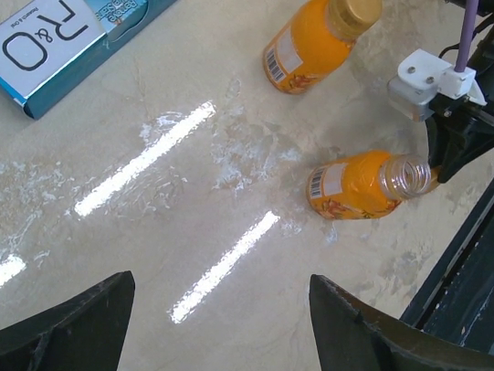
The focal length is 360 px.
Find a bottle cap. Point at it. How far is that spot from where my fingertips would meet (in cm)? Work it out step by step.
Where the fingertips would meet: at (219, 281), depth: about 14.8 cm
Bottle cap: at (352, 17), depth: about 27.6 cm
Forward = object depth - fingertip depth = 27.6 - 14.8 = 12.8 cm
Right of the fingertips: about 9.7 cm
Down from the fingertips: about -18.4 cm
Distance = sqrt(forward^2 + right^2 + down^2) = sqrt(12.8^2 + 9.7^2 + (-18.4)^2) = 24.4 cm
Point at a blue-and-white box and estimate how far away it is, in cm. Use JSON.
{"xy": [44, 50], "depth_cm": 25.6}
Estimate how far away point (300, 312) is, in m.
0.373
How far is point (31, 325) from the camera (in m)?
0.088
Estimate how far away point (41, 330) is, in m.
0.085
